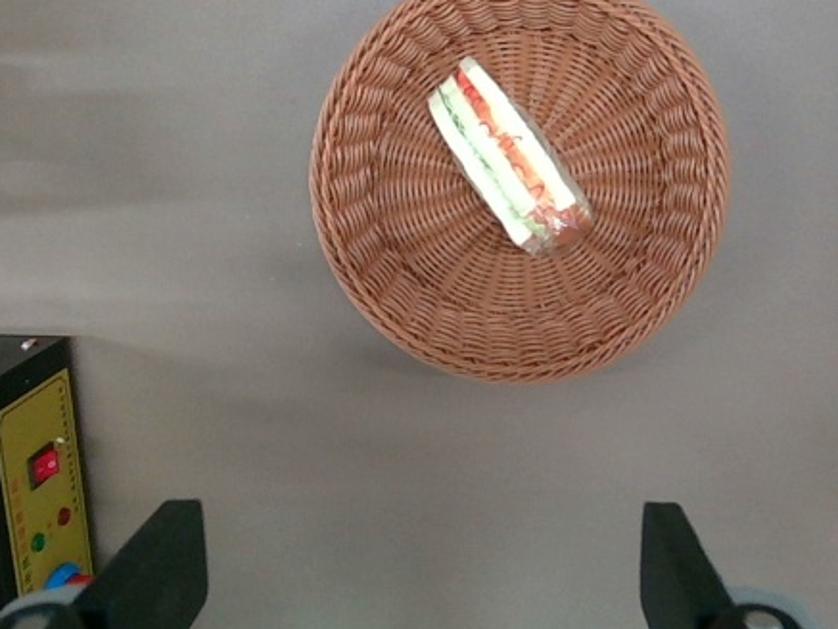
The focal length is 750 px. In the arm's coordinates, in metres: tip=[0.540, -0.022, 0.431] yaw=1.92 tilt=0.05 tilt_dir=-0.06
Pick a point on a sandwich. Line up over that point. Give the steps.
Sandwich: at (511, 158)
Where the gripper would land: (475, 230)
Error right in the image: about 0.025 m
Error up in the image: about 0.060 m
Image right, in the arm's axes = (cos(yaw), sin(yaw)) = (cos(1.92), sin(1.92)) = (-0.342, 0.940)
Image up, in the arm's axes = (-sin(yaw), cos(yaw)) = (-0.940, -0.342)
Move = error right * image right + error up * image up = 0.025 * (-0.342, 0.940) + 0.060 * (-0.940, -0.342) = (-0.065, 0.003) m
New position = tip + move = (0.540, -0.022) + (-0.065, 0.003) = (0.475, -0.019) m
Length of the move = sqrt((-0.065)^2 + 0.003^2) = 0.065 m
Lined up before moving (within 0.02 m)? 0.065 >= 0.02, so no
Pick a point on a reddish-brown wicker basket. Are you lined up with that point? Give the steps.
Reddish-brown wicker basket: at (403, 265)
Where the gripper would land: (475, 230)
Error right in the image: about -0.056 m
Error up in the image: about -0.028 m
Image right, in the arm's axes = (cos(yaw), sin(yaw)) = (cos(1.92), sin(1.92)) = (-0.342, 0.940)
Image up, in the arm's axes = (-sin(yaw), cos(yaw)) = (-0.940, -0.342)
Move = error right * image right + error up * image up = -0.056 * (-0.342, 0.940) + (-0.028) * (-0.940, -0.342) = (0.045, -0.043) m
New position = tip + move = (0.540, -0.022) + (0.045, -0.043) = (0.585, -0.065) m
Length of the move = sqrt(0.045^2 + (-0.043)^2) = 0.062 m
Lined up (within 0.02 m)? 0.062 >= 0.02, so no
